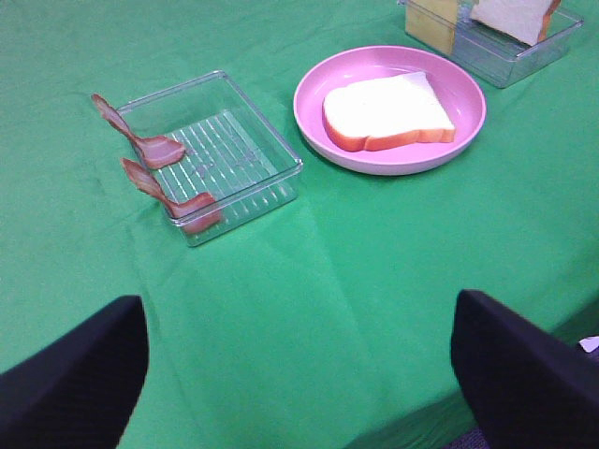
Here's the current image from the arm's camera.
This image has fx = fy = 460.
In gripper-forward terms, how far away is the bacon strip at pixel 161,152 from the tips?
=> 40.4 centimeters
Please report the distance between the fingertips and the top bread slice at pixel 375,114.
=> 41.3 centimeters
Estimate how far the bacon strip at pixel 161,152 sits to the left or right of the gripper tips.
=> left 14.7 centimeters
